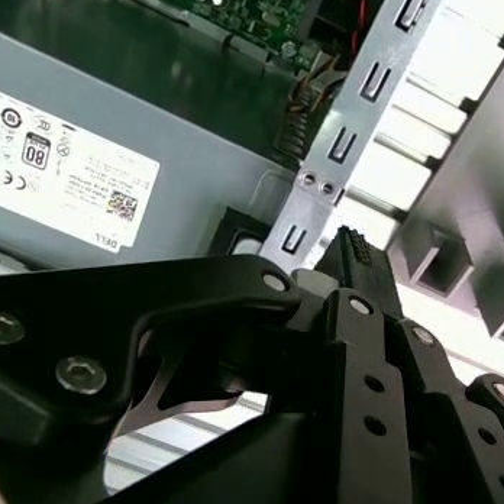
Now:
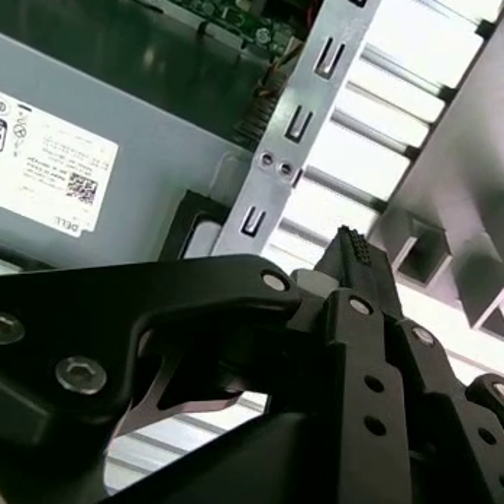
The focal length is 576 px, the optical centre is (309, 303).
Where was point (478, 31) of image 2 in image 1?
[501, 44]
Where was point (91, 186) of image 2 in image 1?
[132, 203]
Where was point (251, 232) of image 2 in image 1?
[291, 250]
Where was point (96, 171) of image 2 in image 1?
[137, 189]
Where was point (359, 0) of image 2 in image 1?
[406, 26]
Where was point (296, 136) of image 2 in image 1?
[339, 157]
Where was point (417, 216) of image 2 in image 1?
[438, 226]
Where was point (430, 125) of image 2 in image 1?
[452, 136]
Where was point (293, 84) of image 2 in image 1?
[338, 107]
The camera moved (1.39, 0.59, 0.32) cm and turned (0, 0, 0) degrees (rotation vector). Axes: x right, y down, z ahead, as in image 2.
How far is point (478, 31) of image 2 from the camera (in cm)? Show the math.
In image 1: (501, 44)
Lens distortion: small
With the camera's turn undone = (501, 44) rotated by (0, 0, 0) degrees = (501, 44)
Parallax in x = 501 − 478 = 23 px
Pixels from centre = 501 − 309 = 192 px
Depth = (focal length × move right − pixels from centre × move ahead) / parallax = (576 × 1.39 − 192 × 0.32) / 23 = (800.64 − 61.44) / 23 = 739.2 / 23 = 32.1 cm
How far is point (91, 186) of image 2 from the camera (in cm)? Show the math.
In image 1: (132, 203)
Lens distortion: small
With the camera's turn undone = (132, 203) rotated by (0, 0, 0) degrees = (132, 203)
Parallax in x = 132 − 91 = 41 px
Pixels from centre = 132 − 309 = -177 px
Depth = (focal length × move right − pixels from centre × move ahead) / parallax = (576 × 1.39 − (-177) × 0.32) / 41 = (800.64 − (-56.64)) / 41 = 857.28 / 41 = 20.9 cm
